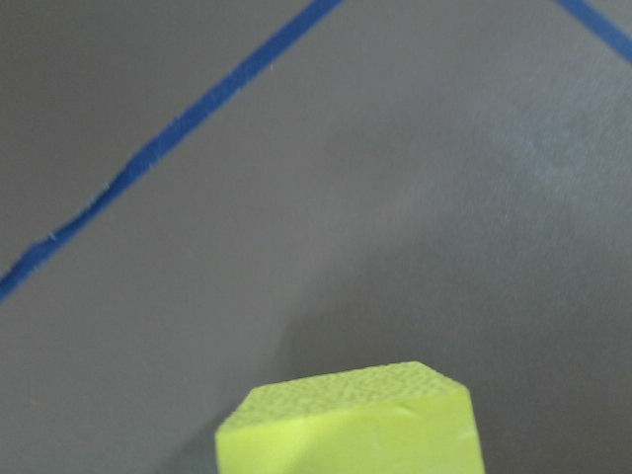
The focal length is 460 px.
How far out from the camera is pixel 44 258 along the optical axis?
0.629 ft

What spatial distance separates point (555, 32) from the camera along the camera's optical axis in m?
0.207

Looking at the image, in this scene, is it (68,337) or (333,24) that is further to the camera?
(333,24)

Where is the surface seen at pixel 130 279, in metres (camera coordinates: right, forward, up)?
(-0.077, 0.190, -0.019)

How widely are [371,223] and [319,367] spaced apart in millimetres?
63

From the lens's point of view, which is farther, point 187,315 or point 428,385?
point 187,315

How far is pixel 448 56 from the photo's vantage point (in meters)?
0.206

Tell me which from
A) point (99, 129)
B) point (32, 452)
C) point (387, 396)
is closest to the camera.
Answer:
point (387, 396)

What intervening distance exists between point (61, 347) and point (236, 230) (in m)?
0.085

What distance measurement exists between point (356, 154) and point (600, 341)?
125 mm

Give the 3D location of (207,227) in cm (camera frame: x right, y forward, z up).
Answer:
(-4.6, 19.3, 0.3)

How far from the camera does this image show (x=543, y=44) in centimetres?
20.6

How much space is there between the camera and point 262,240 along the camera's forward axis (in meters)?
0.192

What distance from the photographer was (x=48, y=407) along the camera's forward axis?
7.14 inches

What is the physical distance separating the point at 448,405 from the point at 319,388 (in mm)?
42

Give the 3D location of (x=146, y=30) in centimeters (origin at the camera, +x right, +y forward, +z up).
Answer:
(-7.8, 21.1, 9.5)

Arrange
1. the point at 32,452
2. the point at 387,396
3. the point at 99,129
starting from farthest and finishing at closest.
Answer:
the point at 99,129, the point at 32,452, the point at 387,396

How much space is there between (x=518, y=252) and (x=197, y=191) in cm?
13.8

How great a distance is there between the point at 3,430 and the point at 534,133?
25.2 cm

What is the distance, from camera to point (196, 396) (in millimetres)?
181

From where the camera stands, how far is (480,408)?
0.179 metres

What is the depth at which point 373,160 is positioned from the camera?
19.8cm
